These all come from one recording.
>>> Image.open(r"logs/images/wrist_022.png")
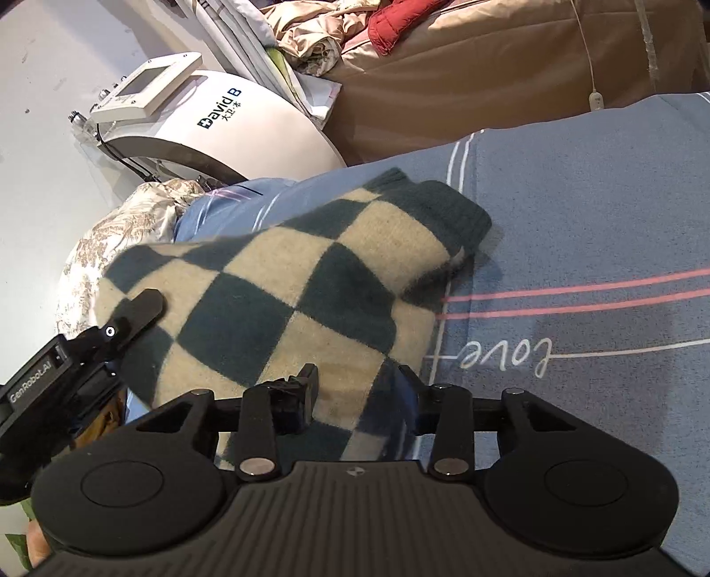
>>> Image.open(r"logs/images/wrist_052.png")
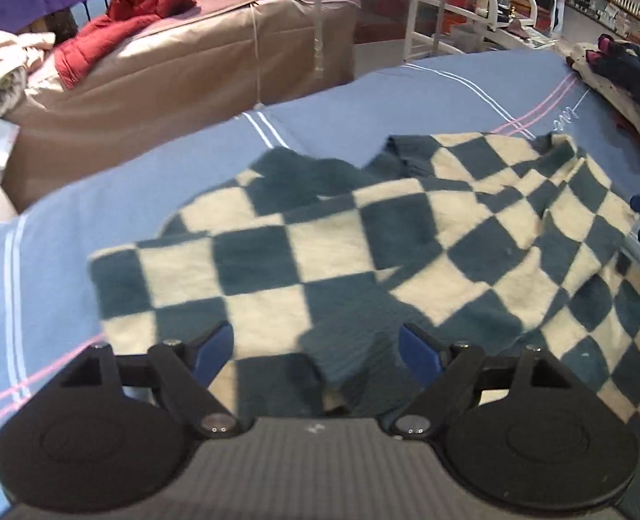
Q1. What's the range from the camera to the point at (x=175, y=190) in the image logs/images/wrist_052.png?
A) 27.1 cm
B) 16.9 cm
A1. A) 27.1 cm

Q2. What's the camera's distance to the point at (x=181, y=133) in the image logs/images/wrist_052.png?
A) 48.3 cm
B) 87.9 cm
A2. B) 87.9 cm

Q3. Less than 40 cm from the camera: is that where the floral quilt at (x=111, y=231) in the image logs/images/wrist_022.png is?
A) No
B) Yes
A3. A) No

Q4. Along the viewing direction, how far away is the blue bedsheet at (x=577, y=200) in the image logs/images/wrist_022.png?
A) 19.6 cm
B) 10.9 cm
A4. A) 19.6 cm

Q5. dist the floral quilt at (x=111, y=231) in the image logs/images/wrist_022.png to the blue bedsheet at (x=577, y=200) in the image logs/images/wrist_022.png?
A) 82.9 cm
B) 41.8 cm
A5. A) 82.9 cm

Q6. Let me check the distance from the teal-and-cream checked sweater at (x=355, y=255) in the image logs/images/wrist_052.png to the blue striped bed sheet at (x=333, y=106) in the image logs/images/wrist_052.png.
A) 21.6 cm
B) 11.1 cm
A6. A) 21.6 cm

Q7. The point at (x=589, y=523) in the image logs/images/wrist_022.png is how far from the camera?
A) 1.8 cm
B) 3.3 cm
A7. B) 3.3 cm

